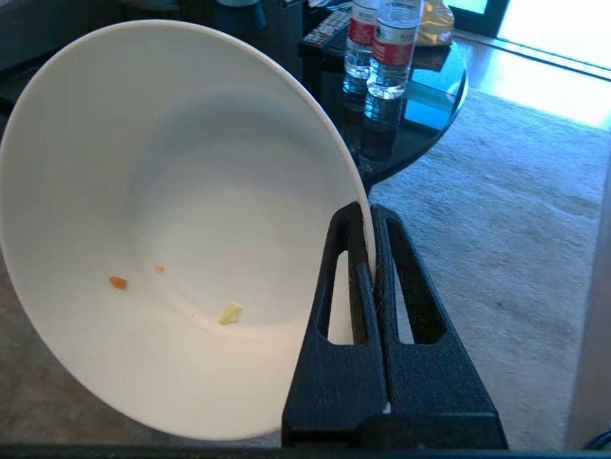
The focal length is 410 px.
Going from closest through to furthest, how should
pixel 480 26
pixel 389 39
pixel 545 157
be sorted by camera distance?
pixel 389 39 < pixel 545 157 < pixel 480 26

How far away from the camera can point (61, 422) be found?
0.771 meters

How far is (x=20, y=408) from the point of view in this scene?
2.589 ft

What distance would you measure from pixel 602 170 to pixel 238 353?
1.459 m

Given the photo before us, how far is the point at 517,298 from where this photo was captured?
94.4 cm

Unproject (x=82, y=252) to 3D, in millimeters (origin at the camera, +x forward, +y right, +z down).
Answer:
(159, -83, 9)

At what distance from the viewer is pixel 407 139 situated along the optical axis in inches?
24.32

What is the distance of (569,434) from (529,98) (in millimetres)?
1205

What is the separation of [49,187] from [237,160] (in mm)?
64

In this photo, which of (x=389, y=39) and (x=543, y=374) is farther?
(x=543, y=374)

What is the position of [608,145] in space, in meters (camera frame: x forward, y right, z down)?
(1.314, 1.021, -0.285)

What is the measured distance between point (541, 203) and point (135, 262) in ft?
4.026

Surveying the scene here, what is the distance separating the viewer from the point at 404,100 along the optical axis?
690 millimetres

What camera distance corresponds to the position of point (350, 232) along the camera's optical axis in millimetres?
117

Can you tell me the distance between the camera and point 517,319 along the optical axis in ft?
2.974

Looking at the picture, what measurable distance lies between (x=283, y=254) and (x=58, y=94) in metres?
0.092

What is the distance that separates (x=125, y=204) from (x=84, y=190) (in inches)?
0.63

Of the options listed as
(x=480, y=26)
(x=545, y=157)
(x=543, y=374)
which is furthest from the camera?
(x=480, y=26)

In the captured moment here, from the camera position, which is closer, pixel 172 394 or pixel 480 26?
pixel 172 394

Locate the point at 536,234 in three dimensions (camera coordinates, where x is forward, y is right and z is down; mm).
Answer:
(1067, 622, 15)

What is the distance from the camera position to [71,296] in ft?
0.500

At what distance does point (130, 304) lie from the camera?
0.166 m

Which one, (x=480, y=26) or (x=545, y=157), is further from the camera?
(x=480, y=26)
